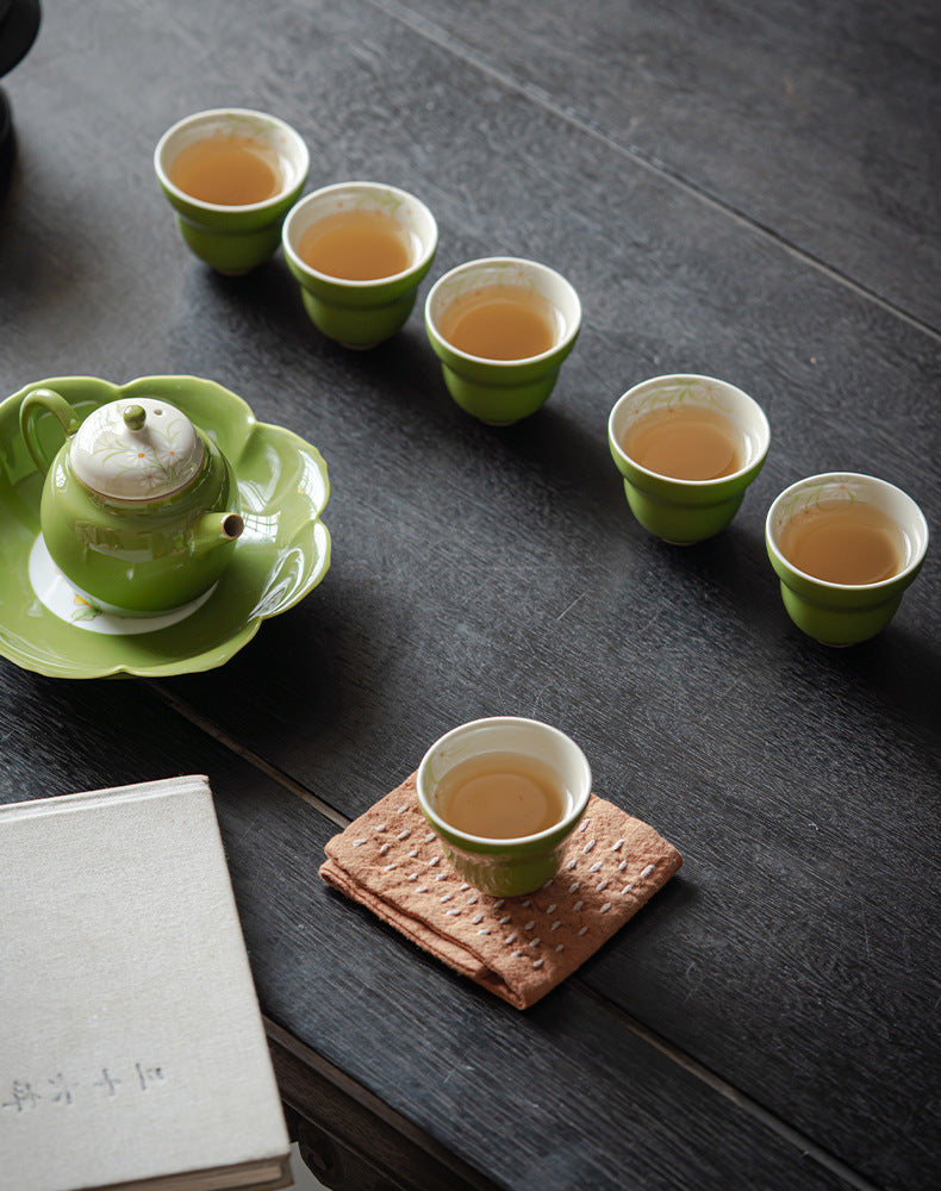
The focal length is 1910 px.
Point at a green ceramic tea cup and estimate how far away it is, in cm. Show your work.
Pixel: (505, 852)
Edge pixels: (505, 895), (508, 716)
Apparent size = √((508 - 505)² + (895 - 716)²) = 179 px
True size ≈ 6.6 cm
Distance = focal length · true size / apparent size = 1910 · 6.6 / 179 = 70.4 cm
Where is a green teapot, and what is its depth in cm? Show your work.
Pixel: (132, 503)
Edge pixels: (47, 388), (201, 593)
Apparent size = √((201 - 47)² + (593 - 388)²) = 256 px
True size ≈ 10.1 cm
Distance = focal length · true size / apparent size = 1910 · 10.1 / 256 = 75.4 cm
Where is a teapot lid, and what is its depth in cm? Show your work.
Pixel: (137, 449)
Edge pixels: (70, 451), (205, 448)
Apparent size = √((205 - 70)² + (451 - 448)²) = 135 px
True size ≈ 5.2 cm
Distance = focal length · true size / apparent size = 1910 · 5.2 / 135 = 73.6 cm
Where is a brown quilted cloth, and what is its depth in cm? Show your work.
Pixel: (496, 924)
Edge pixels: (321, 874), (642, 903)
Apparent size = √((642 - 321)² + (903 - 874)²) = 322 px
True size ≈ 12.2 cm
Distance = focal length · true size / apparent size = 1910 · 12.2 / 322 = 72.4 cm
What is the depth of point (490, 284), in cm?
86.4
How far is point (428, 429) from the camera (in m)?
0.871
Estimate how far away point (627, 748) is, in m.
0.766
